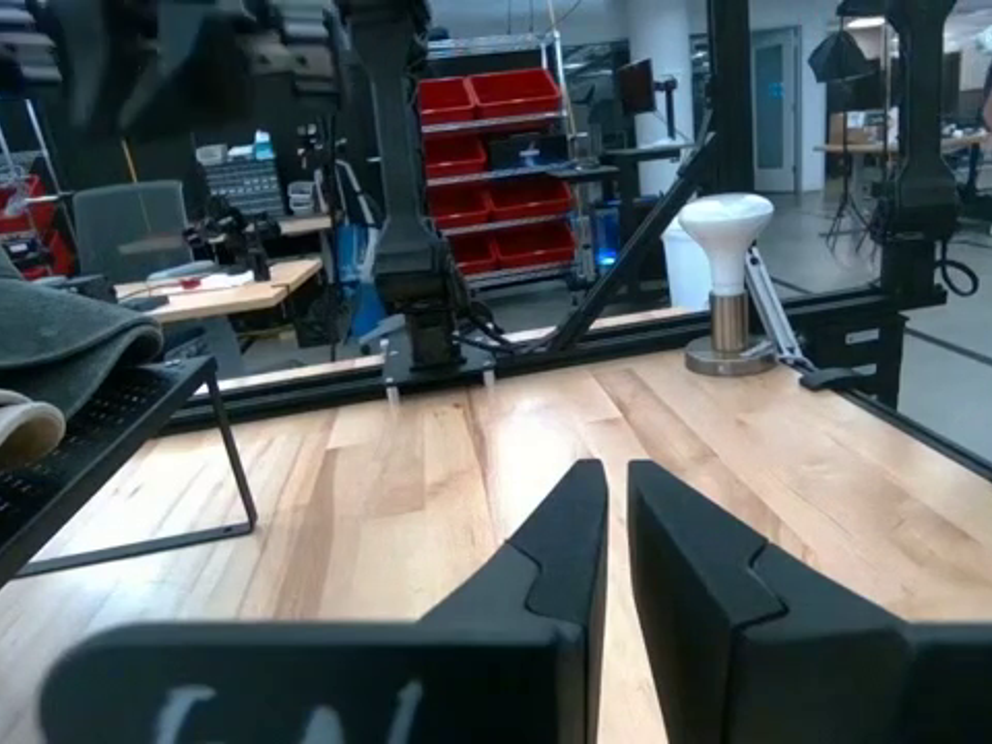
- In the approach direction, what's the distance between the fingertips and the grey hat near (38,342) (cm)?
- 23.0 cm
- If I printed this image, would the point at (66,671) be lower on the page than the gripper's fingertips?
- yes
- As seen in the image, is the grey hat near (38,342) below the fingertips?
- no
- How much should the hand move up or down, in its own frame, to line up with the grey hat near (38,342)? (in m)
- down by 0.043 m
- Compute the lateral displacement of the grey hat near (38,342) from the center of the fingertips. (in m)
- left by 0.280 m
